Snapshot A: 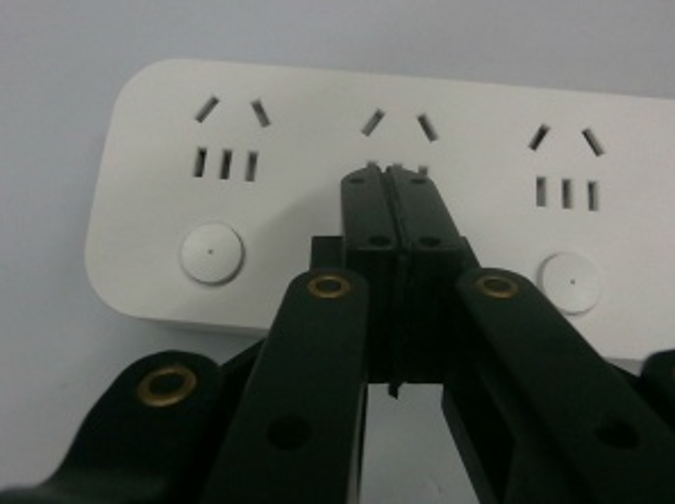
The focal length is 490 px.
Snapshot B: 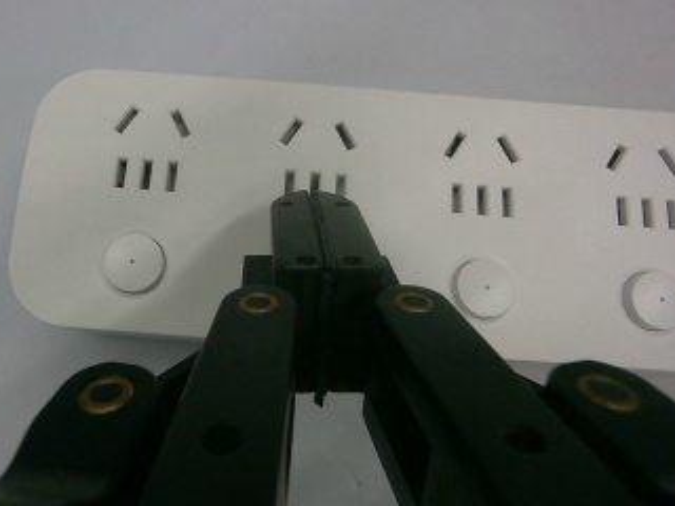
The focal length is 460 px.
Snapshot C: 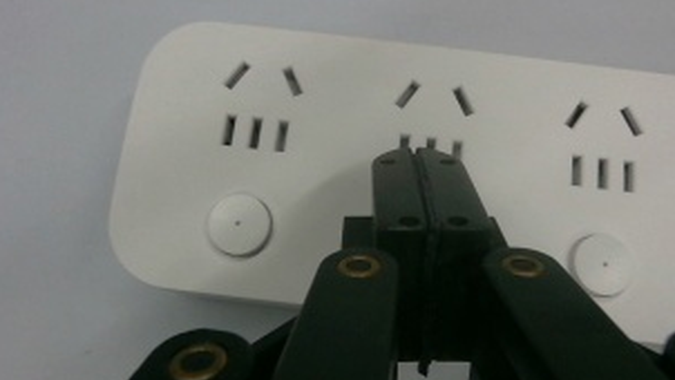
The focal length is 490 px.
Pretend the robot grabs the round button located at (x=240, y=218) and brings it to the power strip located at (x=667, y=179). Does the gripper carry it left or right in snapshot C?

right

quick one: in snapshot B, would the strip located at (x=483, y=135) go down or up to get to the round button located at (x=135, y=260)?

down

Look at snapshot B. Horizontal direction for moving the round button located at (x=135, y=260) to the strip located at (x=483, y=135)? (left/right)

right

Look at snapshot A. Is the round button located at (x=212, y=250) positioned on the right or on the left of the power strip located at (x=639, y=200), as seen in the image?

left

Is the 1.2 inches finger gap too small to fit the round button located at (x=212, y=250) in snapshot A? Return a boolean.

False

